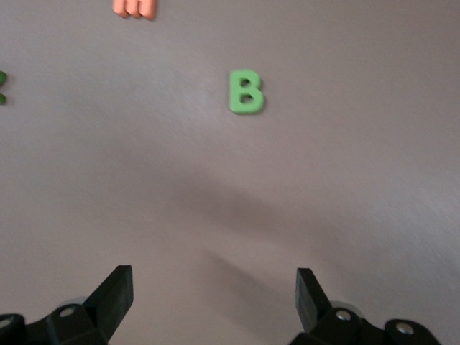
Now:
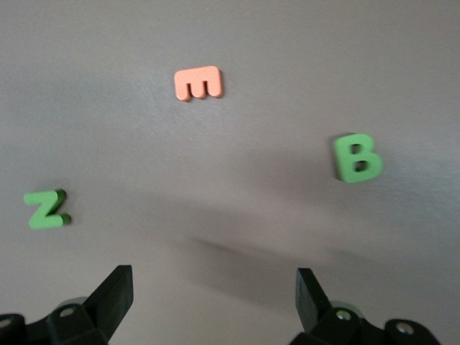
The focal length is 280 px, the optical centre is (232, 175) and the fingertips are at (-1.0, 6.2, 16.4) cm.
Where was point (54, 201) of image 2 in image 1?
out of view
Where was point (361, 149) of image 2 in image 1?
[249, 85]
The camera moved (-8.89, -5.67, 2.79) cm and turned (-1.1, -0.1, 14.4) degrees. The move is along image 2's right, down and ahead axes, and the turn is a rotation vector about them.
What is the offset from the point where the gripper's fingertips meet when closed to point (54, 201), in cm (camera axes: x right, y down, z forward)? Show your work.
In image 1: out of view, so can't triangulate
Depth by eye ≈ 22.1 cm
Right of the camera ≈ -14.2 cm
Down from the camera ≈ 2.1 cm
From the fingertips = (right, down, depth) - fingertips = (-14.2, 2.1, 22.1) - (-1.0, 6.2, 16.4) = (-13.2, -4.1, 5.7) cm
Would closing now pinch that exact spot? no
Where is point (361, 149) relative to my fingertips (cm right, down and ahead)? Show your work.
In image 1: (249, 85)
Lens distortion: small
With the camera's turn undone = (249, 85) rotated by (1.1, 0.1, -14.4) degrees = (226, 78)
Shift in x = 226 - 361 = -135 px
Pixels from centre = 226 - 232 = -6 px
Depth = (focal length * move right - pixels from centre * move ahead) / shift = (280 * (-8.89) - (-6) * 2.79) / (-135) = (-2489.2 - (-16.74)) / (-135) = -2472.46 / (-135) = 18.3 cm
Right of the camera = (x - centre x) * depth / focal length = (361 - 232) * 18.3 / 280 = 8.4 cm
Down from the camera = (y - centre y) * depth / focal length = (149 - 175) * 18.3 / 280 = -1.7 cm
From the fingertips = (right, down, depth) - fingertips = (8.4, -1.7, 18.3) - (-1.0, 6.2, 16.4) = (9.4, -7.9, 1.9) cm
Would closing now pinch that exact spot? no
